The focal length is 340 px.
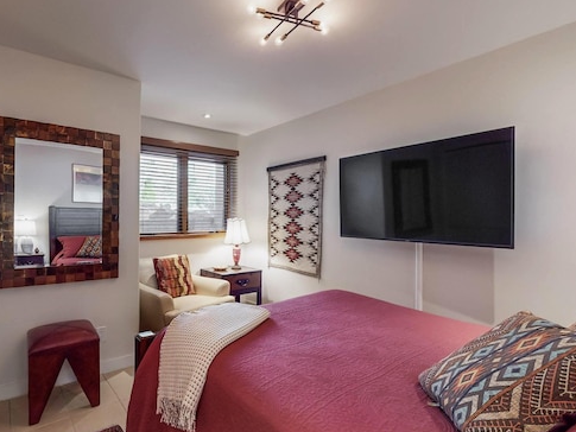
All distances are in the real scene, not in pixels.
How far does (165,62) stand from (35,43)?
0.82m

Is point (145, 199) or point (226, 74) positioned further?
point (145, 199)

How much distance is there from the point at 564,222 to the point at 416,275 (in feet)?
3.38

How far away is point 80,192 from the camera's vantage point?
2536 millimetres

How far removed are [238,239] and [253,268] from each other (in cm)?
48

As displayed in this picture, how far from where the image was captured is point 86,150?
8.36 feet

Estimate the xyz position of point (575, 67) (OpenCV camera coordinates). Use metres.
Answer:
(1.68, -0.87, 2.13)

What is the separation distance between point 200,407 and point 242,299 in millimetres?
3261

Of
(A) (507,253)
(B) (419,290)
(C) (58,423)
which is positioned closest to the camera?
(C) (58,423)

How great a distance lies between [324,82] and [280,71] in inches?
17.1

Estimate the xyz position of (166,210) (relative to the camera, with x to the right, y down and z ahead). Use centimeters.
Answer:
(-146, -6, 404)

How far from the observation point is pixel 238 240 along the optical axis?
13.9 feet

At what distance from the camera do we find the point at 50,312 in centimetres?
242

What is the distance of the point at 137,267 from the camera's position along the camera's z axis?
9.31ft

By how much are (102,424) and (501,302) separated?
2693 mm

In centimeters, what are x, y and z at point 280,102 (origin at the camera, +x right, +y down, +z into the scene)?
(-8, -112, 341)

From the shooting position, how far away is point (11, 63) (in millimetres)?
2258

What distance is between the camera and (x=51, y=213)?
2.41 m

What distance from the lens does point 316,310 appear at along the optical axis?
2.08m

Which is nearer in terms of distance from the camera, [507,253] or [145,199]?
[507,253]

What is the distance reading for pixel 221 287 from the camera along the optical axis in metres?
3.48

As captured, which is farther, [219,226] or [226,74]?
[219,226]

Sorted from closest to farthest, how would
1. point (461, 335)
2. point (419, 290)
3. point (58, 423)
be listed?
point (461, 335), point (58, 423), point (419, 290)
